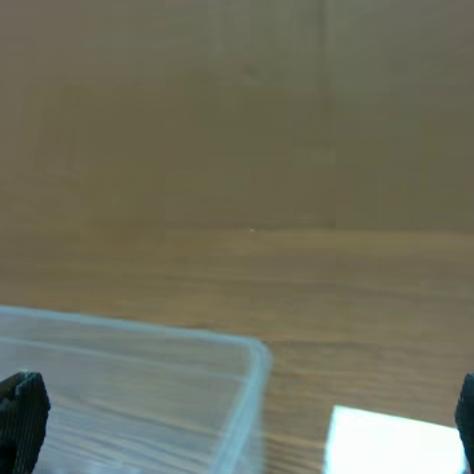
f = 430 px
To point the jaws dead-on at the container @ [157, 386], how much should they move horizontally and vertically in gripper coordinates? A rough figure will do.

3 inches to the left / 7 inches down.

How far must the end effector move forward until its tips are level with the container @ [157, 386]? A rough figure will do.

8 inches.

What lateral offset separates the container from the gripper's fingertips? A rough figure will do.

3 inches to the left.

